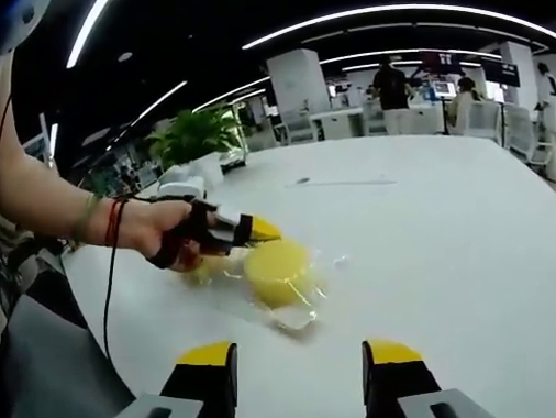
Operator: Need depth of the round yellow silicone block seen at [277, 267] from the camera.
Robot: approximately 10.6 inches
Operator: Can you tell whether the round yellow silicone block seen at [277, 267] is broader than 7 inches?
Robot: no
